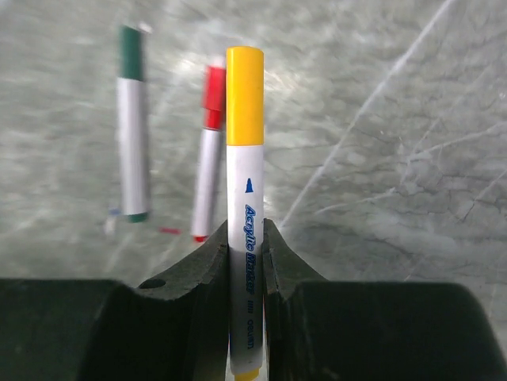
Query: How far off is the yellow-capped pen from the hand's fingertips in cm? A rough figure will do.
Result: 5 centimetres
